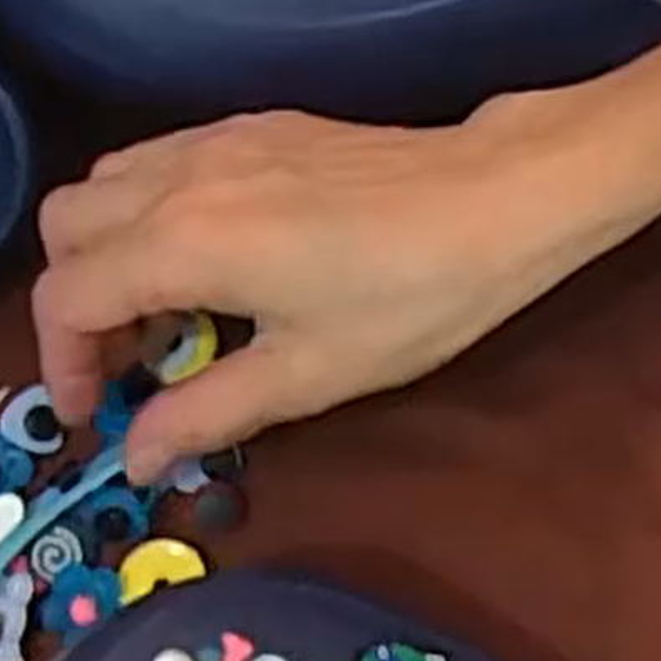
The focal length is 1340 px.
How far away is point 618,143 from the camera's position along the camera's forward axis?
31.3 centimetres

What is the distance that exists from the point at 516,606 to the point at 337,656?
0.288 ft

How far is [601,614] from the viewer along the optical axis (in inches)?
14.76

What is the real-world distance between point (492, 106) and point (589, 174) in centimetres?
3.4

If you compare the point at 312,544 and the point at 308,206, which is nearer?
the point at 308,206

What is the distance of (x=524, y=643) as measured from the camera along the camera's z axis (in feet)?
1.21

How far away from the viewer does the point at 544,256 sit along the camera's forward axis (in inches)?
12.20

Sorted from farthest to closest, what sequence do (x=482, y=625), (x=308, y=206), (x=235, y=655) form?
(x=482, y=625) → (x=308, y=206) → (x=235, y=655)

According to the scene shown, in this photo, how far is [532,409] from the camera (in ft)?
1.27

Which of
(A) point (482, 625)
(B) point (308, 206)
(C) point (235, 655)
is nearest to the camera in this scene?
(C) point (235, 655)

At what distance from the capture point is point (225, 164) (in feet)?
1.05

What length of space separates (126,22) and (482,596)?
18.1 cm

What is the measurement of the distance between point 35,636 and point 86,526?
1.25 inches

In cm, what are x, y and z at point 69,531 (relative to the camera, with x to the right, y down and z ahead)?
(-7.2, 5.5, 37.4)

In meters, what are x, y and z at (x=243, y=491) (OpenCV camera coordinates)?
(-0.024, 0.044, 0.380)

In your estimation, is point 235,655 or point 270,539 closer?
point 235,655

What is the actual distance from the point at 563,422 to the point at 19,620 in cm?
15.9

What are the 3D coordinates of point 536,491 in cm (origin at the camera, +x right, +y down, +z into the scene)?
(5.6, 4.3, 37.6)

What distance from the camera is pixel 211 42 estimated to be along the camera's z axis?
0.36 m

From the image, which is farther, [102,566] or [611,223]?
[102,566]

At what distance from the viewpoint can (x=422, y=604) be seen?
0.37 meters

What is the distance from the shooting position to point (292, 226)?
30.9 centimetres

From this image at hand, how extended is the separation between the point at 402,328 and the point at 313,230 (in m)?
0.03
